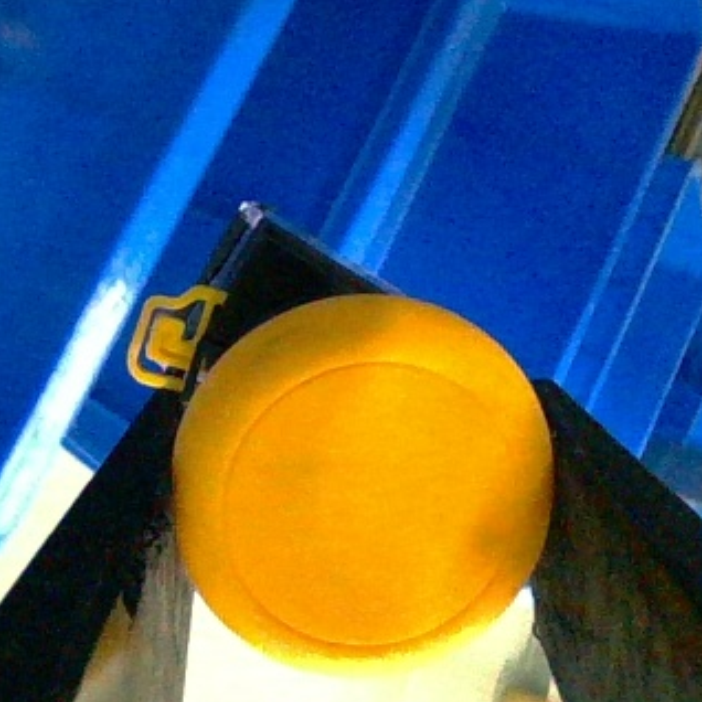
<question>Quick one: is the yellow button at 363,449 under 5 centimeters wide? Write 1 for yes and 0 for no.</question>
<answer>1</answer>
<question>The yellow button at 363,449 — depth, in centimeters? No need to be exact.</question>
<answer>roughly 8 centimeters</answer>
